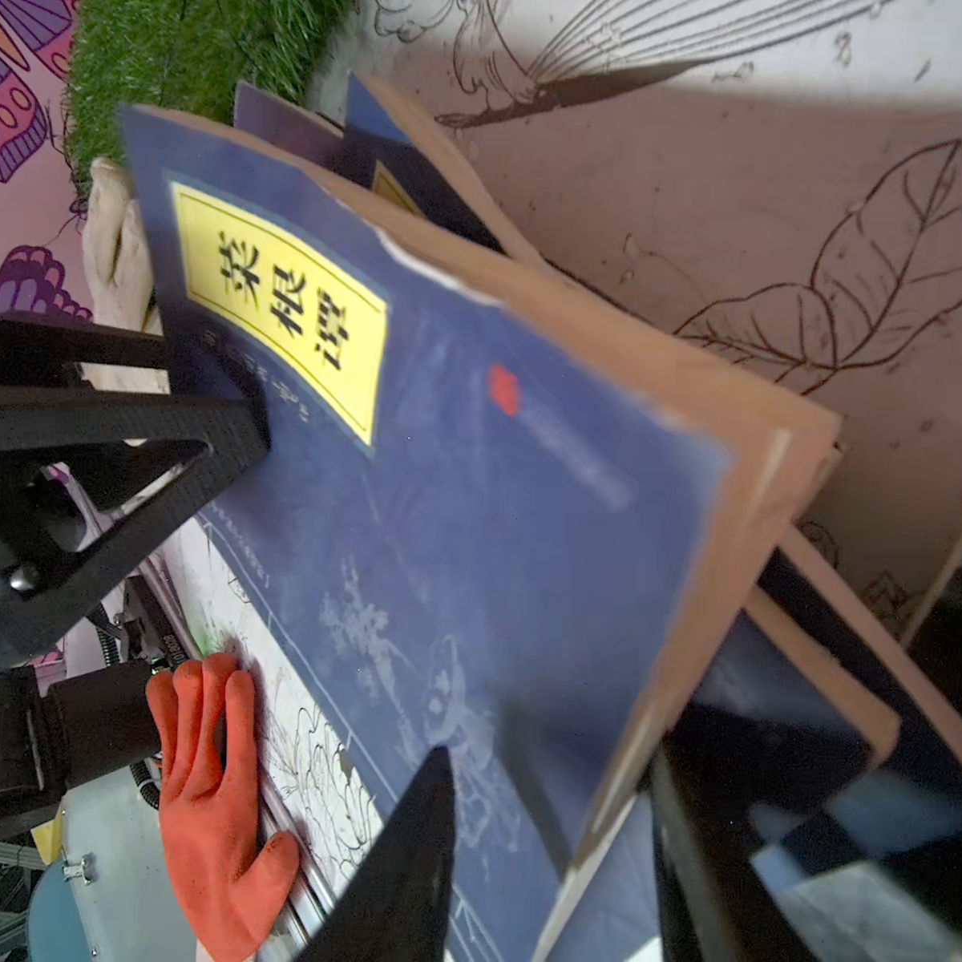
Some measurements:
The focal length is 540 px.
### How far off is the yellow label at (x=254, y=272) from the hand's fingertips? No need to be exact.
0.12 metres

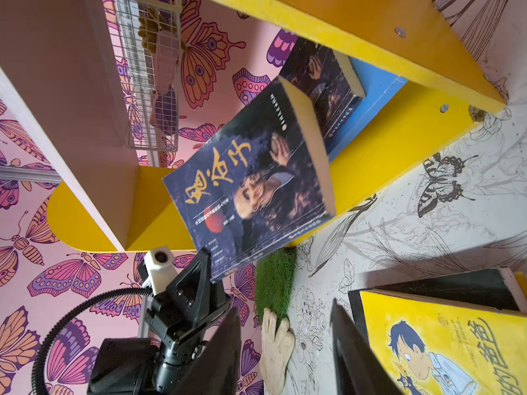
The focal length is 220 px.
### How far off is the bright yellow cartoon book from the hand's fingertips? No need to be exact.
0.22 metres

